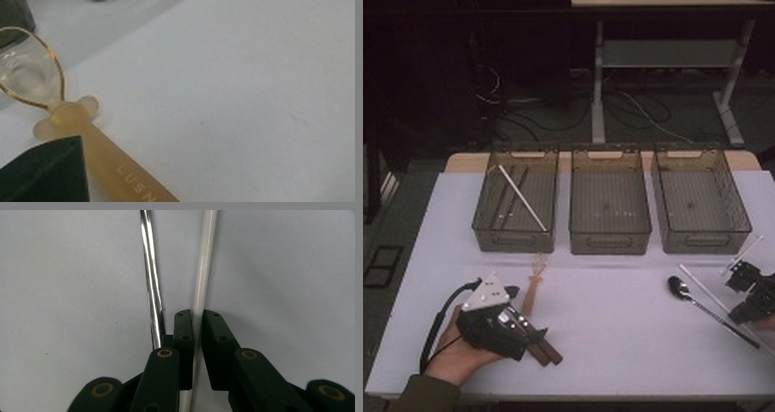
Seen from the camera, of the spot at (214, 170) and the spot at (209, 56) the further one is the spot at (209, 56).
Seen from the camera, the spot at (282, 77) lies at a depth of 18cm.
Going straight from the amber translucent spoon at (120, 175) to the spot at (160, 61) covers 8cm.
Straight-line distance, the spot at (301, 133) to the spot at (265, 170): 3cm.
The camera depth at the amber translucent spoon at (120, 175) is 13cm.
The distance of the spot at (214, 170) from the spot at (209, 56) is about 7cm.
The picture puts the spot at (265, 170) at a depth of 15cm.
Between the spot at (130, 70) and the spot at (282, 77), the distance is 8cm.
